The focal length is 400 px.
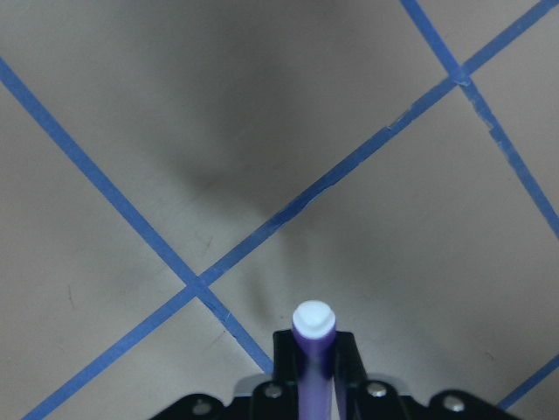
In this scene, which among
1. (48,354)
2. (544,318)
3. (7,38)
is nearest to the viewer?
(7,38)

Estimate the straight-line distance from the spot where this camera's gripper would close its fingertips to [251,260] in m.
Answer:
0.138

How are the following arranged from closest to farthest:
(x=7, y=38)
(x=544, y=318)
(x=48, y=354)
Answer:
1. (x=7, y=38)
2. (x=48, y=354)
3. (x=544, y=318)

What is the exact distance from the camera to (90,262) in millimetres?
280

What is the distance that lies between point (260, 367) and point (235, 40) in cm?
23.4

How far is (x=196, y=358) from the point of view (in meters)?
0.297

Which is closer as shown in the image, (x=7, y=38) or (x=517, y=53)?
(x=7, y=38)

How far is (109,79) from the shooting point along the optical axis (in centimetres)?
26.4

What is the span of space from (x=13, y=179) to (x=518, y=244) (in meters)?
0.366

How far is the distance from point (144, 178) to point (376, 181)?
163 mm

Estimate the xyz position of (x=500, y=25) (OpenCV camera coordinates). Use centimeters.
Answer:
(15.5, -13.2, 28.7)

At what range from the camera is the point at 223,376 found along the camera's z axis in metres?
0.302

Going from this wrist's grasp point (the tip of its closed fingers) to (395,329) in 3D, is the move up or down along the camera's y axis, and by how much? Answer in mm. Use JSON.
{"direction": "down", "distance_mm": 33}

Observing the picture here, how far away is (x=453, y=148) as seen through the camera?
296mm

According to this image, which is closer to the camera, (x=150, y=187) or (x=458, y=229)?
(x=150, y=187)

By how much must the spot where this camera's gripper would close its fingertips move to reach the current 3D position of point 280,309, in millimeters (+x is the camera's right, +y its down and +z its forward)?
(-13, 15, 139)

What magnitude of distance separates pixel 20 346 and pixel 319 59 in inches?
11.34

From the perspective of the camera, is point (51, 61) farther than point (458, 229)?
No

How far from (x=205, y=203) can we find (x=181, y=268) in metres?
0.049

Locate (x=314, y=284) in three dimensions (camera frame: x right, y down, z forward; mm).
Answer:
(24, 54, 300)

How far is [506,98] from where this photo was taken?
11.63 inches

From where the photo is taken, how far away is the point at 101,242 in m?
0.278

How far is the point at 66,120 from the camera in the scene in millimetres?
265

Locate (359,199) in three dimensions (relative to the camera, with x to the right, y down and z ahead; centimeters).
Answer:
(5.6, -0.9, 29.4)

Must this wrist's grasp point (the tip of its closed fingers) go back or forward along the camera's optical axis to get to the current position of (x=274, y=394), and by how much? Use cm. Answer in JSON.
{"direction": "back", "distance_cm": 4.5}

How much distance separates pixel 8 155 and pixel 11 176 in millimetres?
14

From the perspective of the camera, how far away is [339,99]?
0.926 feet
